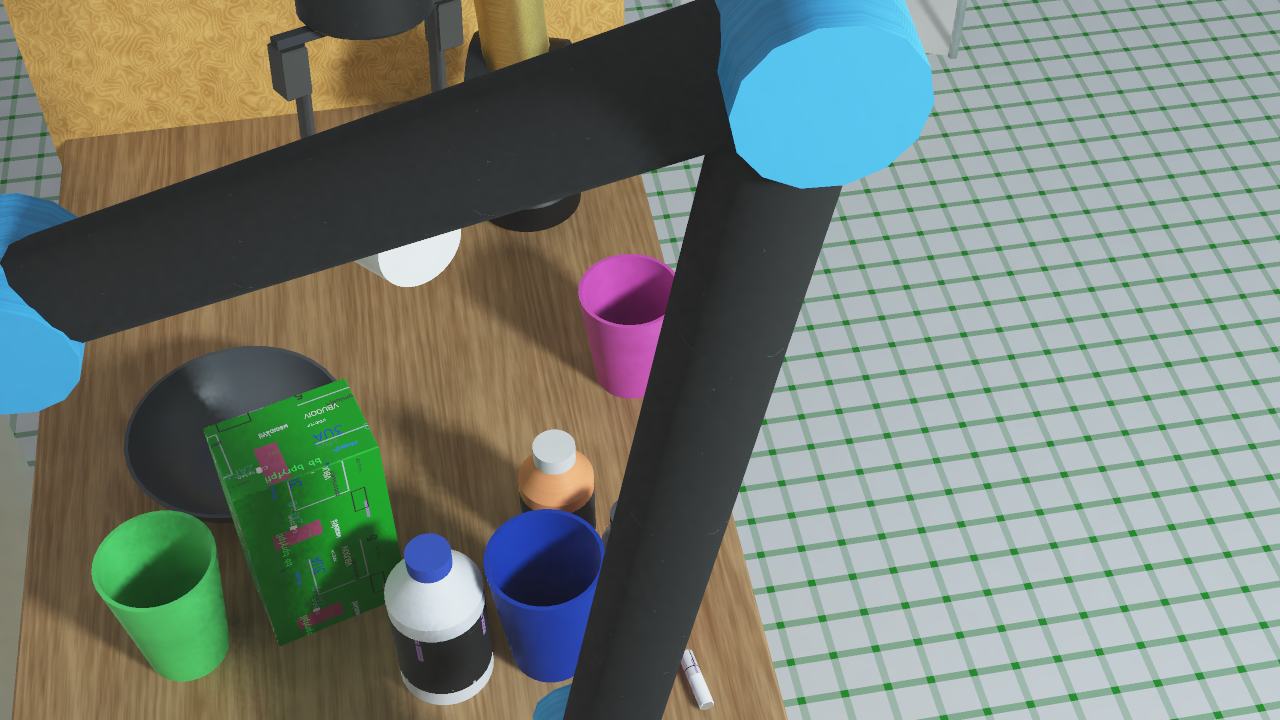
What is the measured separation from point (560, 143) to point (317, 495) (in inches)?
21.35

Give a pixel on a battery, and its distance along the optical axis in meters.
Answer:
[696,680], 1.102 meters

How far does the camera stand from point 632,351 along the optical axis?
1230 millimetres

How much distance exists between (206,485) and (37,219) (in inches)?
21.63

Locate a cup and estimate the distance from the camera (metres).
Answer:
(624, 302), 1.286 metres

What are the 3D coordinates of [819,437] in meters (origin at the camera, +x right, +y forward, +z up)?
(0.266, 2.361, -0.115)

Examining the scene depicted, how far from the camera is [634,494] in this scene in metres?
0.69

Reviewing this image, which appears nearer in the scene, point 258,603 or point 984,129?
point 258,603

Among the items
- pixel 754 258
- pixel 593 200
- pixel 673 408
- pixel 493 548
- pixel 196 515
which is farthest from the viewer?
pixel 593 200

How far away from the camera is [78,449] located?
1.25 meters

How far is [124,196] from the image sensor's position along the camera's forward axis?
1446 mm

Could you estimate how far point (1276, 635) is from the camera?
2133 millimetres

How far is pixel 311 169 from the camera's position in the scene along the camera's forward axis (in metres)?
0.60

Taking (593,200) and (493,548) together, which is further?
(593,200)

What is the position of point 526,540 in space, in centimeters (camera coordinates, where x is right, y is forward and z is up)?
(-7.7, 108.7, -12.3)

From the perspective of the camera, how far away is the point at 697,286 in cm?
59.5

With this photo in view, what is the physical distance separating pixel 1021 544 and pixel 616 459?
1.15 meters

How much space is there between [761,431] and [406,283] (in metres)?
1.43

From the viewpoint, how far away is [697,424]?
0.64m
